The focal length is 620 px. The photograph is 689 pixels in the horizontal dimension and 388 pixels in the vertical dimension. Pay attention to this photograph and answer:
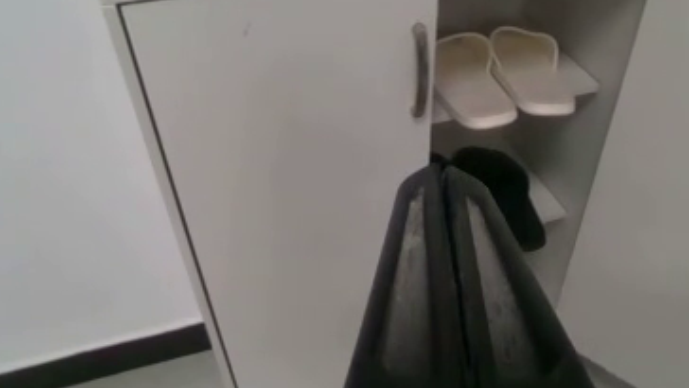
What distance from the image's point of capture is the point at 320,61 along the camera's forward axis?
0.510 meters

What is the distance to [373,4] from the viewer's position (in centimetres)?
49.4

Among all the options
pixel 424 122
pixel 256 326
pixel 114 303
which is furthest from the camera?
pixel 114 303

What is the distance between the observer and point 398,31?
0.516 m

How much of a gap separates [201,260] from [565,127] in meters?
0.492

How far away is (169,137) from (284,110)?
95 millimetres

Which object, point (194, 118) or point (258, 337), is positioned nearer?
point (194, 118)

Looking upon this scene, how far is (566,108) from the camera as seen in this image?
0.645 m

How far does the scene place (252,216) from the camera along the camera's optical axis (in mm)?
590

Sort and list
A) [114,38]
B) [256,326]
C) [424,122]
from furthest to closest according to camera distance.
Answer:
[256,326] > [424,122] > [114,38]

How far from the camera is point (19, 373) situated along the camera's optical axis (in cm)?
103.3

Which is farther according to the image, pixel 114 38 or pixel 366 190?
pixel 366 190

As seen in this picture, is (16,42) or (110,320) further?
(110,320)

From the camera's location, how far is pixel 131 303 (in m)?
1.018

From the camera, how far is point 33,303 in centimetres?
96.2

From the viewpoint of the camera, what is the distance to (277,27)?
1.580 ft

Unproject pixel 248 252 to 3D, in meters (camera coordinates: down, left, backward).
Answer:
(0.058, 0.093, -0.617)

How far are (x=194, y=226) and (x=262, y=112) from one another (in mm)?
128

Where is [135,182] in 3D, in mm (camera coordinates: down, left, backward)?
(-14, 284, -875)

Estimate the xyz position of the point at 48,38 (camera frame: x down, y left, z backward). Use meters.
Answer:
(-0.173, 0.330, -0.728)

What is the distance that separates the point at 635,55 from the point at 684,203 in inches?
7.37

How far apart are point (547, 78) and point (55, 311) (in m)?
0.795

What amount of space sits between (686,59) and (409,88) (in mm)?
287
